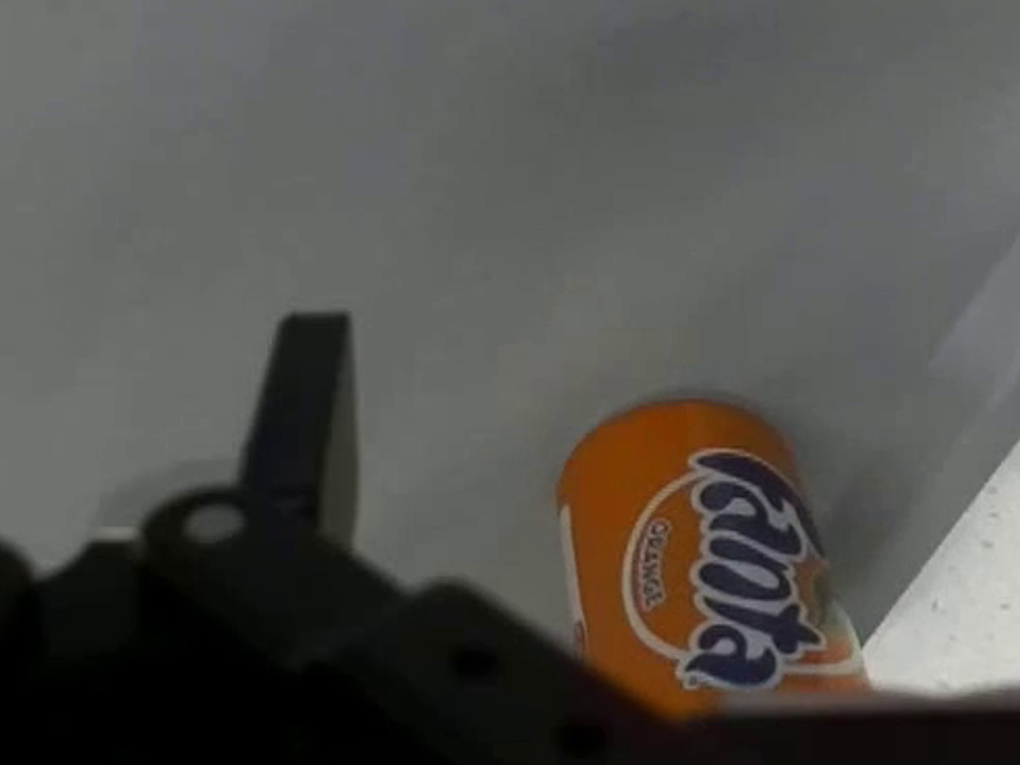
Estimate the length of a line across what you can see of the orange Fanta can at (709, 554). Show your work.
True size ≈ 5.2 cm
Edge pixels: (569, 577), (819, 537)
Size in the image = √((819 - 569)² + (577 - 537)²) = 253 px
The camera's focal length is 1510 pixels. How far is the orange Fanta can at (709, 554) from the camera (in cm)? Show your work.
Depth = focal length × true size / size in the image = 1510 × 5.2 / 253 = 31.0 cm
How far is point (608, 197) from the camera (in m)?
0.32
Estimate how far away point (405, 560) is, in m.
0.37
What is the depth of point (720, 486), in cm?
31.6
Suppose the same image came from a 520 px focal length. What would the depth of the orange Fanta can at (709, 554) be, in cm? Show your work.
Depth = focal length × true size / size in the image = 520 × 5.2 / 253 = 10.7 cm
